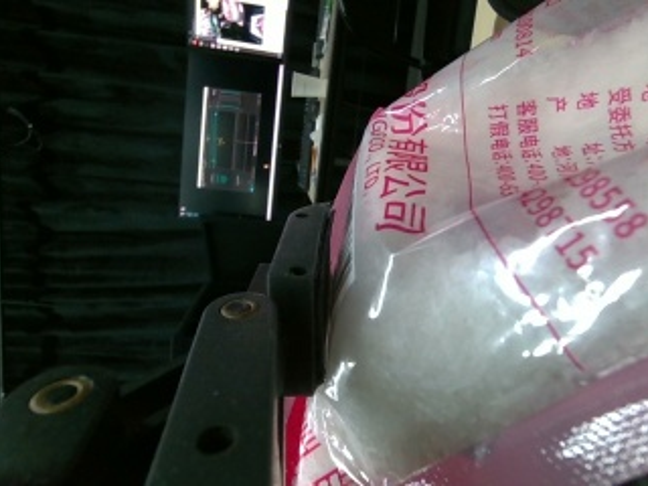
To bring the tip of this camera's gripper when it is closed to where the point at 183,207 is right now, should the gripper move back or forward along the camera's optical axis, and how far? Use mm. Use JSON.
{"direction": "forward", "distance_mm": 1712}

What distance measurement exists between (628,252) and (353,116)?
188.9 centimetres

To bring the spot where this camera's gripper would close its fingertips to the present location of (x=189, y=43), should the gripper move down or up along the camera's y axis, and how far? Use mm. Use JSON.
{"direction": "up", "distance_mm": 757}

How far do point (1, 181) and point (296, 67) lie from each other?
146.5 cm

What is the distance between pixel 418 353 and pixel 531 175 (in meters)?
0.066

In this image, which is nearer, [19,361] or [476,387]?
[476,387]

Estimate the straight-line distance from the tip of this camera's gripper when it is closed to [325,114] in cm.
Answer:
128.7

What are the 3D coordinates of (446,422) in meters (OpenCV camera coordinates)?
(0.021, 0.031, 0.074)

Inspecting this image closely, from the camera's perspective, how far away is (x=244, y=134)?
1.766 meters

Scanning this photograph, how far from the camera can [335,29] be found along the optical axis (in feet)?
4.352

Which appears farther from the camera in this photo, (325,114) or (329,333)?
(325,114)

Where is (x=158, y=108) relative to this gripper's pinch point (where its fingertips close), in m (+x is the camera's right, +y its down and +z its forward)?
(-0.758, -0.611, 1.940)

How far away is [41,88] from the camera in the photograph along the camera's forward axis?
2029 millimetres

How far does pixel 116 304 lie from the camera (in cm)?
224.0

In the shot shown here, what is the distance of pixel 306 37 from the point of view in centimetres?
171.3

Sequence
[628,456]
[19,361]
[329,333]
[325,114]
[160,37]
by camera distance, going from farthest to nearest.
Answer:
[19,361] > [160,37] > [325,114] > [329,333] > [628,456]

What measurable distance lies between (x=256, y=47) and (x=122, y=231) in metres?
1.083

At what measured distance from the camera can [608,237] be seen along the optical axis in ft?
0.214

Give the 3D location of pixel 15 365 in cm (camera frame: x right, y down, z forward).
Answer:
(-152.4, 60.9, 230.2)

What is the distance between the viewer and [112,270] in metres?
2.205

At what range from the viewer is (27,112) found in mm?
2048

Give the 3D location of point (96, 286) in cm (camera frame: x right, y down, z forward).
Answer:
(-109.6, 21.1, 222.1)

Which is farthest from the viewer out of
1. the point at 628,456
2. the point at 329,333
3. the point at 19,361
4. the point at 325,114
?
the point at 19,361

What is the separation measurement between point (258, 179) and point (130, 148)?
2.319 ft

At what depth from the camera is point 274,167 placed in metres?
1.780

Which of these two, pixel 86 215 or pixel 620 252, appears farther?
pixel 86 215

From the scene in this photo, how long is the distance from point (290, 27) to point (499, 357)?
1.850 metres
